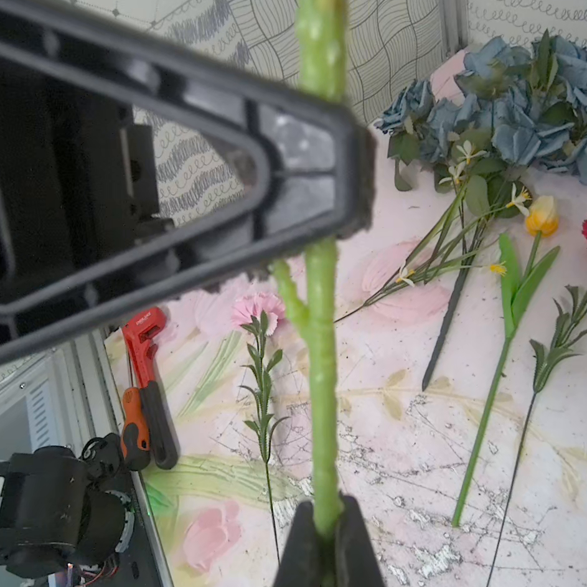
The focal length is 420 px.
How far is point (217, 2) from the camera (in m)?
0.499
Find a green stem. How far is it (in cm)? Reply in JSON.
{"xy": [508, 338], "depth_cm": 41.3}
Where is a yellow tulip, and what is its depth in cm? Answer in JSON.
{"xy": [542, 221], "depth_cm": 43.9}
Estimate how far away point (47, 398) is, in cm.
58.5
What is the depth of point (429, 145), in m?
0.543
